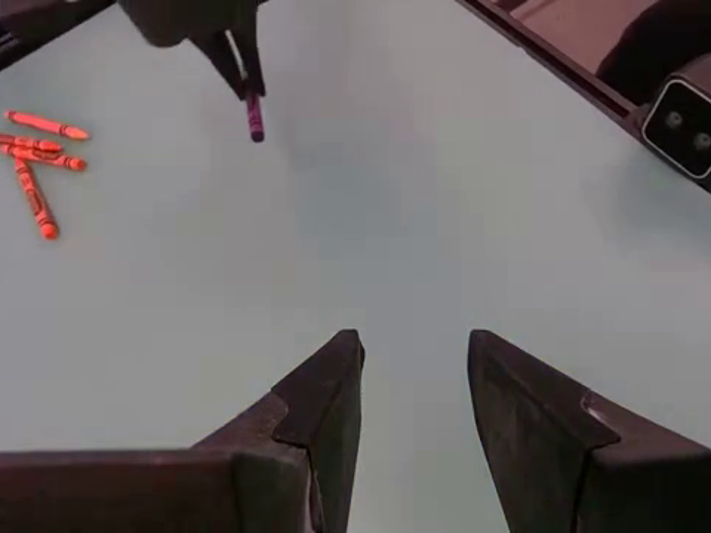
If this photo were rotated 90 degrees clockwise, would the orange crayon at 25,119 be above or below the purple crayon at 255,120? Above
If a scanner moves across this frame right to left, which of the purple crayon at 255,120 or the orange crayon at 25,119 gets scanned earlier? The purple crayon
